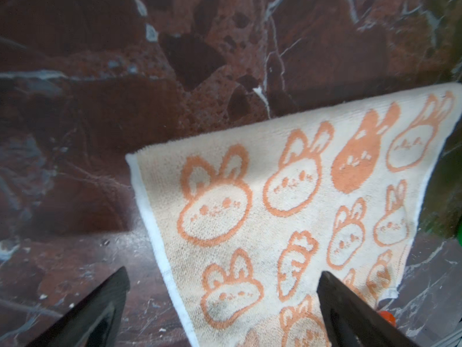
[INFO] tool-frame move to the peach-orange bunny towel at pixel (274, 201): Right: 0.039m, up: 0.007m, forward: 0.055m
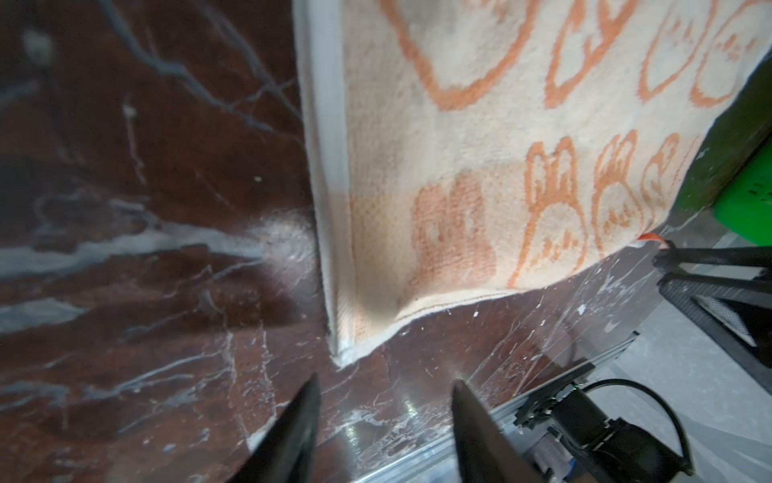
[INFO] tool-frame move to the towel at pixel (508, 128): Right: 0.042m, up: 0.078m, forward: 0.034m
